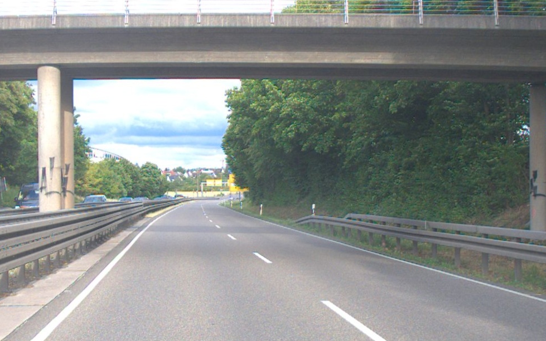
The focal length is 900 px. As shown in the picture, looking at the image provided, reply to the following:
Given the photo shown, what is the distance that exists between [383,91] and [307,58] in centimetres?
1564

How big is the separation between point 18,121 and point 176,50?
48730mm

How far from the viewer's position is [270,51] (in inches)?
922

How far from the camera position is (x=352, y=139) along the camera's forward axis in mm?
50540

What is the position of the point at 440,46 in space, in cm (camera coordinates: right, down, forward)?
(426, -301, 2335)

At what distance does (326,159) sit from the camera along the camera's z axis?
2688 inches

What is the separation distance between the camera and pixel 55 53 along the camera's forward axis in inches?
918

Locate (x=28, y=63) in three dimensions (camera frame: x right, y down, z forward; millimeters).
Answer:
(-6444, -2676, 23382)

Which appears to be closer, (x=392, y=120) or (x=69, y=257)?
(x=69, y=257)

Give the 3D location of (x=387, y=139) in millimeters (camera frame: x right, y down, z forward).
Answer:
(6093, -1588, 48663)

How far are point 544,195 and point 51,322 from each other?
23584 millimetres

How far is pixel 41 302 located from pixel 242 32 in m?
11.4

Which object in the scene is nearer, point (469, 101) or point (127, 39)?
point (127, 39)

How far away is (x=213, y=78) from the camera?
88.9 ft

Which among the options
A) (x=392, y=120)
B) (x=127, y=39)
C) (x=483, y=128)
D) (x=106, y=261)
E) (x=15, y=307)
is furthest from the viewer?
(x=392, y=120)

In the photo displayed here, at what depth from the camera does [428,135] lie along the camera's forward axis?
140 ft

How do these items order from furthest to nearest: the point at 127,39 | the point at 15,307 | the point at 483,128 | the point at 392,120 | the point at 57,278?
the point at 392,120 > the point at 483,128 > the point at 127,39 > the point at 57,278 > the point at 15,307

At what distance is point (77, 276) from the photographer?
16814 millimetres

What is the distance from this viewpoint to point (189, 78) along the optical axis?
88.8ft

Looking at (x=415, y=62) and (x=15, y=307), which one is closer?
(x=15, y=307)

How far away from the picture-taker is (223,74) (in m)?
26.3

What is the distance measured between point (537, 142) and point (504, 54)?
881 centimetres

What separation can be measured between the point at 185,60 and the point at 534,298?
1221cm
